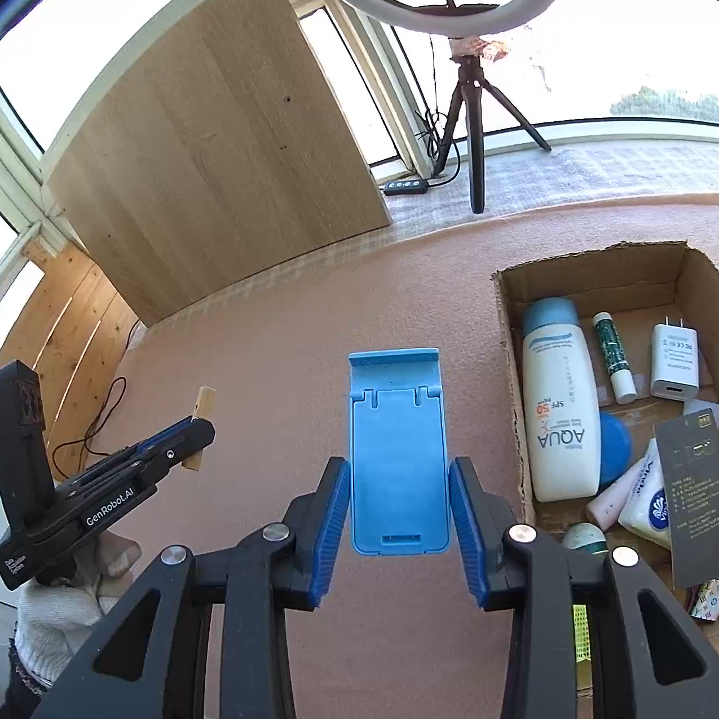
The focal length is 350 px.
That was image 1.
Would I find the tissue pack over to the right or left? right
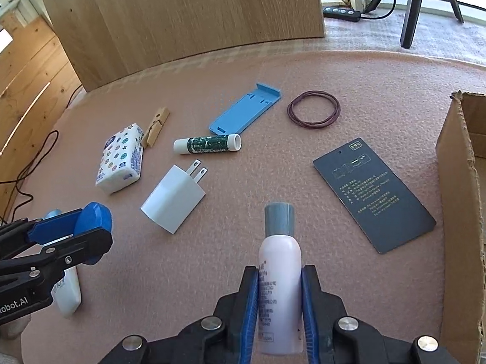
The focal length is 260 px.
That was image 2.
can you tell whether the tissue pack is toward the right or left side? left
